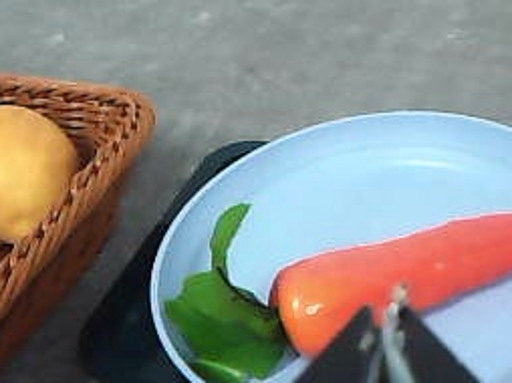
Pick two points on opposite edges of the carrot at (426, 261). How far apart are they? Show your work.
Physical size ≈ 3.0 cm
Edge pixels: (415, 233), (442, 302)
Apparent size = sqrt((442 - 415)^2 + (302 - 233)^2) = 74 px
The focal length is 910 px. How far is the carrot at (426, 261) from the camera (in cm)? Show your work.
Depth = focal length * physical size / apparent size = 910 * 3.0 / 74 = 36.9 cm
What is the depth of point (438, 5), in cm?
60.7
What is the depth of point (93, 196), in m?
0.389
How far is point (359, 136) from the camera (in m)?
0.459
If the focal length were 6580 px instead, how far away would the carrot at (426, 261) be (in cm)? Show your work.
Depth = focal length * physical size / apparent size = 6580 * 3.0 / 74 = 266.8 cm
